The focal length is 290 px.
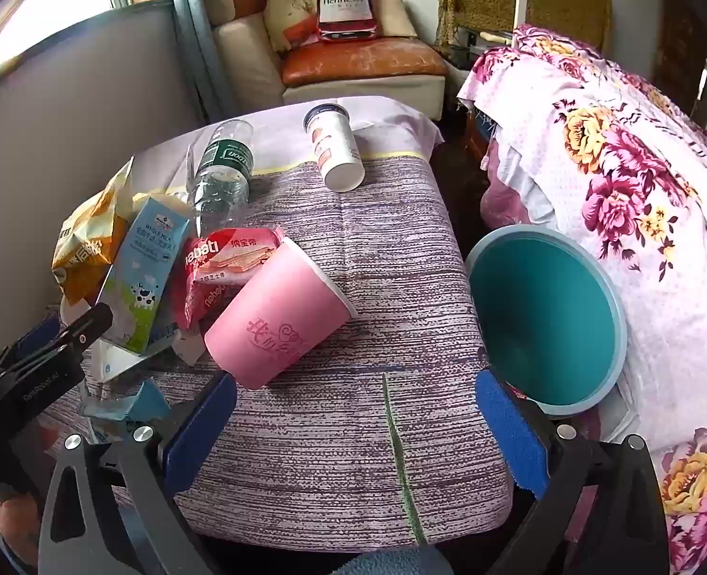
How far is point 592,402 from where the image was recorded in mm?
201

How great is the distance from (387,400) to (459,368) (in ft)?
0.184

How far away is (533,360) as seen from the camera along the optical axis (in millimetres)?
384

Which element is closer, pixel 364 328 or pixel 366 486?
pixel 366 486

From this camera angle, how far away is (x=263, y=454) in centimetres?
17.0

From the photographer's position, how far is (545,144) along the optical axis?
1.287 ft

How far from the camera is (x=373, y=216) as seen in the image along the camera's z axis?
0.273 meters

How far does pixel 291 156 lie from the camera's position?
34.1 cm

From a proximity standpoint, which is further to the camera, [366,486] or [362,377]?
[362,377]

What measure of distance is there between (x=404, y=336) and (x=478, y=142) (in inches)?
31.39

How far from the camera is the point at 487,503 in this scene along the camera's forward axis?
0.138m

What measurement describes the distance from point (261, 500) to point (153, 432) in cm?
13.9

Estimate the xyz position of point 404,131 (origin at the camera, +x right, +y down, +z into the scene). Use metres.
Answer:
(0.068, -0.211, 0.349)

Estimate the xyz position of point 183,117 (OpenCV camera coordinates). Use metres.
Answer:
(-0.641, -0.640, 0.819)

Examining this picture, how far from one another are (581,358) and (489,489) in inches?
10.85

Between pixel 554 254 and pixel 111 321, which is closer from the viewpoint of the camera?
pixel 111 321

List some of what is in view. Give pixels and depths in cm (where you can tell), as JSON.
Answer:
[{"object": "floral-covered bed", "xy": [620, 173]}, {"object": "sofa", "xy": [360, 64], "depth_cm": 84.3}, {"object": "clear water bottle", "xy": [223, 173]}, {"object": "red wafer packet", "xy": [228, 264], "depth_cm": 21.0}, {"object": "tipped pink paper cup", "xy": [279, 316], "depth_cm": 16.2}, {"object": "teal bin", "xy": [544, 321], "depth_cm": 39.2}]

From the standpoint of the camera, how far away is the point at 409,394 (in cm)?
18.6
